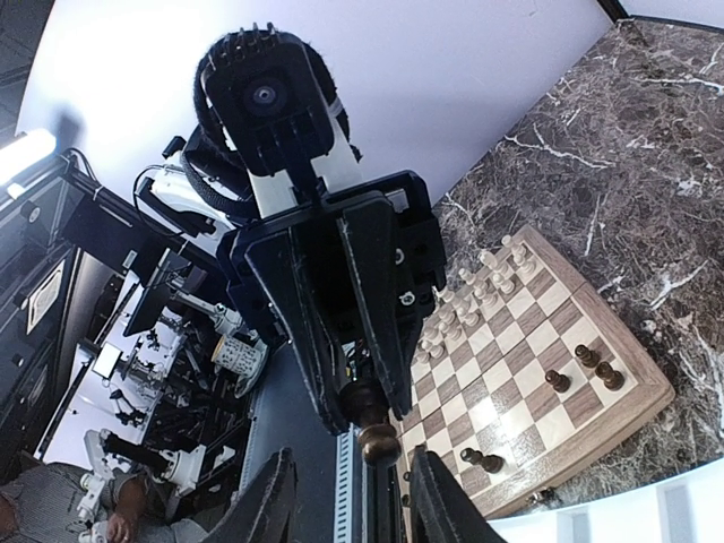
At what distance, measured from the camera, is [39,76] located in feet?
1.938

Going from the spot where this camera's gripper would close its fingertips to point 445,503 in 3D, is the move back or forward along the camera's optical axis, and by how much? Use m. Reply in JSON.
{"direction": "back", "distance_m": 0.026}

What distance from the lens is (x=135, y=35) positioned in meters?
0.574

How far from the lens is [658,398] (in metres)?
0.216

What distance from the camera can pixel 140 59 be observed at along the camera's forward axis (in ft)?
1.979

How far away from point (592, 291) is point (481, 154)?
18.81 inches

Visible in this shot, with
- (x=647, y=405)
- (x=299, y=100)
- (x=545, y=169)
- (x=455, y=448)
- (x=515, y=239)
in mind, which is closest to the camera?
(x=299, y=100)

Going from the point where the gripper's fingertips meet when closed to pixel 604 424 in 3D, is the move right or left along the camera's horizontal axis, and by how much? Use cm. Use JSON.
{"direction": "right", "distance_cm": 19.8}

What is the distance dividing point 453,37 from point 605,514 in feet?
2.377

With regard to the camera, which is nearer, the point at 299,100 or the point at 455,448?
the point at 299,100

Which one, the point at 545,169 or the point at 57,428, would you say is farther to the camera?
the point at 57,428

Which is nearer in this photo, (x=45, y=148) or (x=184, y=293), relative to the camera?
(x=45, y=148)

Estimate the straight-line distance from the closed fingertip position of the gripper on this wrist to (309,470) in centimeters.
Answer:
57.5

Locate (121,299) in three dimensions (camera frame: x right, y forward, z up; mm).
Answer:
(-2532, 3753, -296)

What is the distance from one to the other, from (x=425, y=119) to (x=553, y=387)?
1.819 feet

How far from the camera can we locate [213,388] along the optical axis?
11.331ft

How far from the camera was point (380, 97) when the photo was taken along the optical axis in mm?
669

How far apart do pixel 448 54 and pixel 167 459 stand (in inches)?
50.27

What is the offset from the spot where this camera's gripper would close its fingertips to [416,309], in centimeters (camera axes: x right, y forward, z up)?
(3.0, 8.7, 3.4)

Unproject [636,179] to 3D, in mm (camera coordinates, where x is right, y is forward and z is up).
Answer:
(328, 355, 107)

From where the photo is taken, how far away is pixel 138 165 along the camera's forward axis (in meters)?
0.736

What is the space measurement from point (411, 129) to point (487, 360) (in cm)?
47.9

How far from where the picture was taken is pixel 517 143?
1.991 feet

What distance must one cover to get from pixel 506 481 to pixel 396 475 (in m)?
0.178

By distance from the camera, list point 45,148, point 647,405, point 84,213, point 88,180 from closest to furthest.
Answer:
point 647,405
point 45,148
point 88,180
point 84,213

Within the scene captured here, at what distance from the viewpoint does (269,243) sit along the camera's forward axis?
151 millimetres

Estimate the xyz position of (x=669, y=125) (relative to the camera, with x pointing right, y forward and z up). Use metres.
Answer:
(0.383, 0.335, 0.177)
